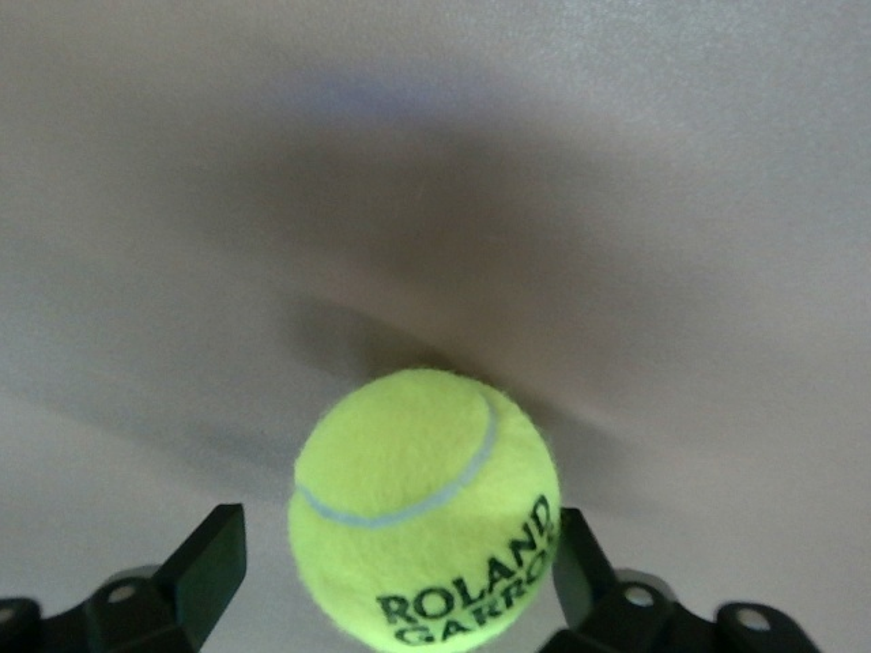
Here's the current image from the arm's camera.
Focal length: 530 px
Question: How far off are the gripper fingertips from the tennis ball, in centimetres? No need to be exact. Number only.
Answer: 6

